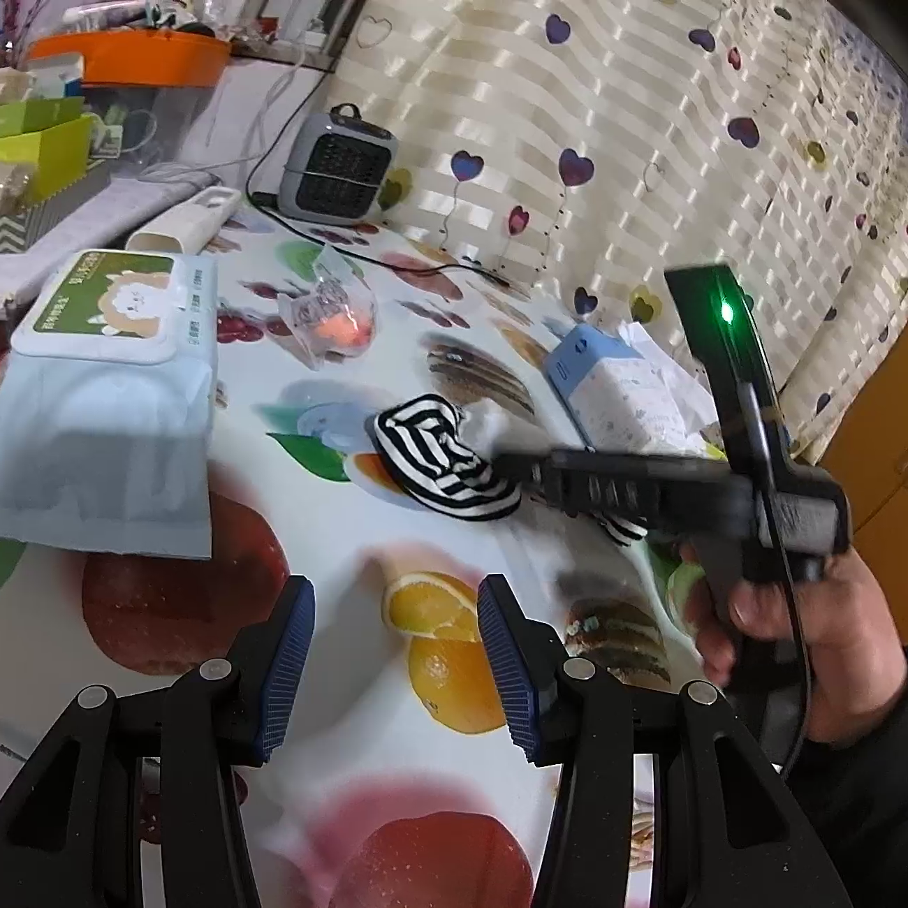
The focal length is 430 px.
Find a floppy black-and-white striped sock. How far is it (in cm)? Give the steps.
Position in the image: (443, 474)
Edges: (396, 406), (484, 520)
Size in the image = sqrt((484 - 396)^2 + (520 - 406)^2) = 144 px
Real size: about 7.6 cm
Distance = focal length * real size / size in the image = 430 * 7.6 / 144 = 22.7 cm
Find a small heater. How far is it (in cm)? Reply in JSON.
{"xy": [338, 162], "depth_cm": 37.2}
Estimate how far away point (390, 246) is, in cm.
46.6
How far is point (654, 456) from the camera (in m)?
0.14
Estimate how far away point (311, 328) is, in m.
0.23
